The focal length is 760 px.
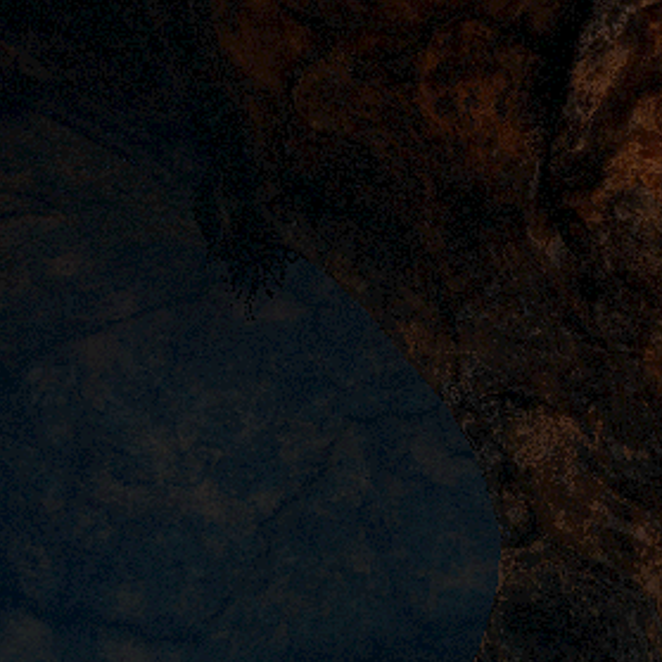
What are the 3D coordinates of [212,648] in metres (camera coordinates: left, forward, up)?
(1.18, 8.64, -3.33)

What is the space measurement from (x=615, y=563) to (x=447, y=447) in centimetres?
631

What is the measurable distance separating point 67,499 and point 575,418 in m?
7.06

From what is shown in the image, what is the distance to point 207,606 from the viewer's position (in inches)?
351

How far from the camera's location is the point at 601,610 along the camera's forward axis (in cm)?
346

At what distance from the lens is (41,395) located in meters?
8.56

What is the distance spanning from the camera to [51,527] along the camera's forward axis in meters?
8.91

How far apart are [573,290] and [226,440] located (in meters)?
7.76

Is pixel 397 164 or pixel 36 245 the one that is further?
pixel 36 245

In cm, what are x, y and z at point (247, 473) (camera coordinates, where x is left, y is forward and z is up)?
(92, 945, -166)

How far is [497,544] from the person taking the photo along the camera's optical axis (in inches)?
365

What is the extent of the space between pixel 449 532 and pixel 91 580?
4089 mm

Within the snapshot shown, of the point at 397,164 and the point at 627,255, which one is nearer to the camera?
the point at 627,255

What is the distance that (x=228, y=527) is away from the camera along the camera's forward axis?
30.5 feet

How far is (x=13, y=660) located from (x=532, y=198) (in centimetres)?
846

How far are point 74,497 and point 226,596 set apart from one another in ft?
6.61

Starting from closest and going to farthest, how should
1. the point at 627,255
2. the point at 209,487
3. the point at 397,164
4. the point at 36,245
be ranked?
the point at 627,255, the point at 397,164, the point at 36,245, the point at 209,487

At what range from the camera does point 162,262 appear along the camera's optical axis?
27.6ft

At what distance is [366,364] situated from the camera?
32.2 ft

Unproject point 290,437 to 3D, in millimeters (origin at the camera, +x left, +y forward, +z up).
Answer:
(425, 9478, -1256)

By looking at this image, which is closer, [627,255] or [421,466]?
[627,255]

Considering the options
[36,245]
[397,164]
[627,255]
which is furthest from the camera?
[36,245]

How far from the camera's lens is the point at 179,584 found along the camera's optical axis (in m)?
9.06
